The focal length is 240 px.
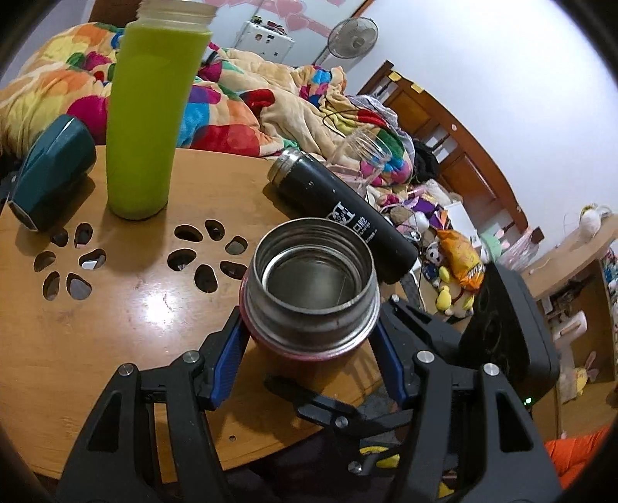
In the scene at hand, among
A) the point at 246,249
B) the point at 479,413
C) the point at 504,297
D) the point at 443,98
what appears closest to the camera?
the point at 479,413

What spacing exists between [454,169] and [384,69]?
3.000ft

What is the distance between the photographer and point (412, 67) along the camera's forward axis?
3.782ft

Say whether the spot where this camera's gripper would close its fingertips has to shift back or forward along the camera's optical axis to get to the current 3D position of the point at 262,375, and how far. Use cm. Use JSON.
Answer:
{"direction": "forward", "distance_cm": 3.6}

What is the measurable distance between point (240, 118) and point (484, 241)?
1.162 m

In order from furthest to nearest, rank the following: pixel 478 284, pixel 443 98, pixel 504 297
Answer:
pixel 443 98, pixel 478 284, pixel 504 297

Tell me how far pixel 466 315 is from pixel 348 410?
90.9cm

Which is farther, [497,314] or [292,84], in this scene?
[292,84]

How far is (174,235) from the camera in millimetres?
192

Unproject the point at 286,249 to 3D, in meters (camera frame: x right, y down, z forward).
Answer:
(-0.012, -0.001, 0.123)

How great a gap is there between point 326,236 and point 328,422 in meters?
0.103

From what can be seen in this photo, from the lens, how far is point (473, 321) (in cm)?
12.9

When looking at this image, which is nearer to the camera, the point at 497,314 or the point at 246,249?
the point at 497,314

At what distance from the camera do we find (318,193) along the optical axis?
26.5cm

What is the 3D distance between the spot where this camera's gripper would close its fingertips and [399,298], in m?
0.102

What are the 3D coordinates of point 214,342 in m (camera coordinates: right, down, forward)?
(-0.039, 0.038, 0.088)

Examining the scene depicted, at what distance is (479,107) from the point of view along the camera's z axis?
0.891m

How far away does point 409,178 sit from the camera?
2.860 feet

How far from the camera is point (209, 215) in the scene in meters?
0.227

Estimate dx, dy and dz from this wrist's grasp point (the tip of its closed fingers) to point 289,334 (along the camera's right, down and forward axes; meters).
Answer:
(-0.008, -0.001, -0.040)

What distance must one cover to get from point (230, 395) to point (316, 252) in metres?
0.124

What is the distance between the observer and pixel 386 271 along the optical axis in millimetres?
287

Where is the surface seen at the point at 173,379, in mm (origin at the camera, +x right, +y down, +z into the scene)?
(-47, 44, 63)

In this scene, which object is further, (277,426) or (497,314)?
(277,426)

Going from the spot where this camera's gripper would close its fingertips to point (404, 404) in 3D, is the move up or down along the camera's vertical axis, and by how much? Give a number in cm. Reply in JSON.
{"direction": "down", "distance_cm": 1.8}

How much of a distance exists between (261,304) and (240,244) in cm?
14.8

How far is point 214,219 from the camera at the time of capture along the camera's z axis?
22.8 centimetres
